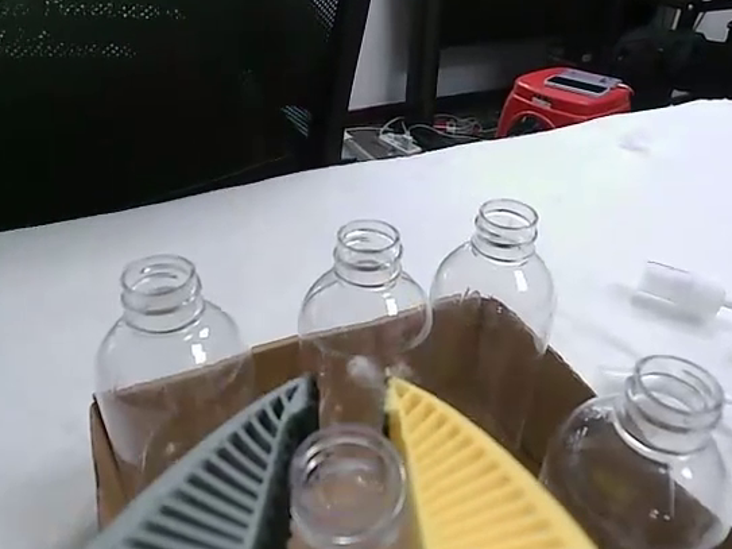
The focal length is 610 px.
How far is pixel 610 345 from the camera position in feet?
1.004

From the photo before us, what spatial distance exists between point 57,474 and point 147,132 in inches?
13.92

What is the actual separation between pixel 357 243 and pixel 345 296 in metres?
0.016

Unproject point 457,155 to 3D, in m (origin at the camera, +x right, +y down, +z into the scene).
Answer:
(0.072, -0.093, 0.474)

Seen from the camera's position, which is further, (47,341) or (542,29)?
(542,29)

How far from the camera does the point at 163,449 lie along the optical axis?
17.6 centimetres

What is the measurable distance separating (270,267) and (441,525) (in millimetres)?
271

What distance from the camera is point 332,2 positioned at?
0.528 m

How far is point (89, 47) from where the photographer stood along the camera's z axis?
17.55 inches

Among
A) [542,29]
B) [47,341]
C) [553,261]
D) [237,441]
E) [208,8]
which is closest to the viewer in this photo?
[237,441]

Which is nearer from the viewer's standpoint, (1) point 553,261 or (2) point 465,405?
(2) point 465,405

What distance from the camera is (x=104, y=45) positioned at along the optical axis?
44.8cm

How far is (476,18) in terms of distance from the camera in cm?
199.3

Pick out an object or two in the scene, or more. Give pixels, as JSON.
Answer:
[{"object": "clear bottle", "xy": [348, 491]}]

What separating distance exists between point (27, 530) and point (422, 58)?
6.367 feet

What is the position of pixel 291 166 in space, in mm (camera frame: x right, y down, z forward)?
(-79, -115, 647)

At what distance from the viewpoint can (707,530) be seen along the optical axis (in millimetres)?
135

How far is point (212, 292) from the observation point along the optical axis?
1.090 ft
